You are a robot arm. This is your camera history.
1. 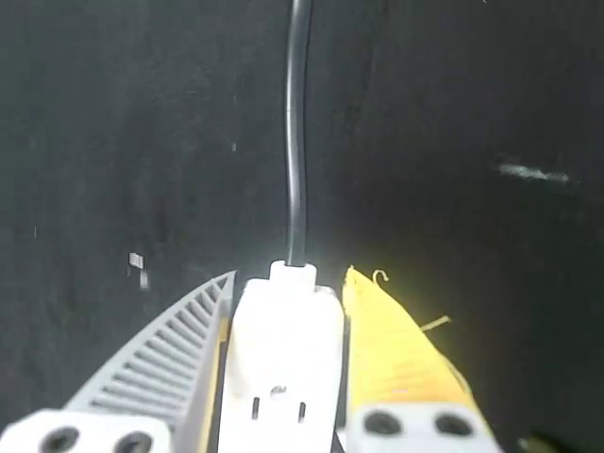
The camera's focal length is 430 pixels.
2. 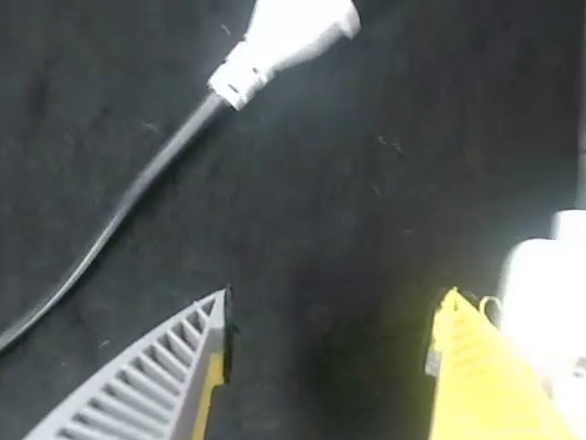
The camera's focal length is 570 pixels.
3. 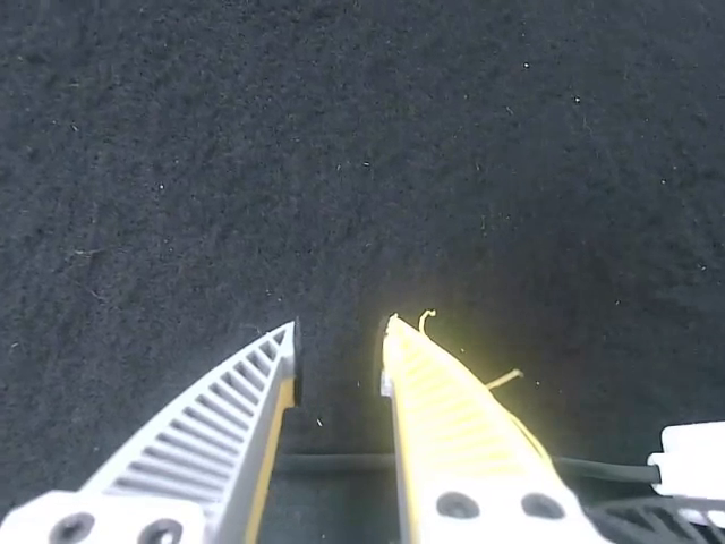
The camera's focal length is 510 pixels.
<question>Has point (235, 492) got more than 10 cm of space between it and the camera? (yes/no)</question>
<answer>No</answer>
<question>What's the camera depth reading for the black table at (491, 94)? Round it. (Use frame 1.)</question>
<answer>19 cm</answer>
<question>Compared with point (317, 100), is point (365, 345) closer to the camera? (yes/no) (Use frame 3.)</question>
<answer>Yes</answer>
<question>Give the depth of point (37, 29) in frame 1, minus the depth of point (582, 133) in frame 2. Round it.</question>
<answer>5 cm</answer>
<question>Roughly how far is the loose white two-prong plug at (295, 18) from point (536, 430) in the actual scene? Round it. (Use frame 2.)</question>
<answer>11 cm</answer>
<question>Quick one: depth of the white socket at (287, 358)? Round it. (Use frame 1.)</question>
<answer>12 cm</answer>
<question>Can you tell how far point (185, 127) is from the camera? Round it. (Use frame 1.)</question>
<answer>19 cm</answer>
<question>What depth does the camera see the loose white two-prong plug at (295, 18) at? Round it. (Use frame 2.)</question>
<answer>14 cm</answer>
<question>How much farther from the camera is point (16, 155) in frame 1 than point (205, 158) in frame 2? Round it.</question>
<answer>4 cm</answer>
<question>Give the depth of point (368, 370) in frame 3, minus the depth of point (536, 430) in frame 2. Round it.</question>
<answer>8 cm</answer>
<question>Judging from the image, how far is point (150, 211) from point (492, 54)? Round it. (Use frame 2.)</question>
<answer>10 cm</answer>
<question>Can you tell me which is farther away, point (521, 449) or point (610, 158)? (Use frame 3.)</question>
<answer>Point (610, 158)</answer>
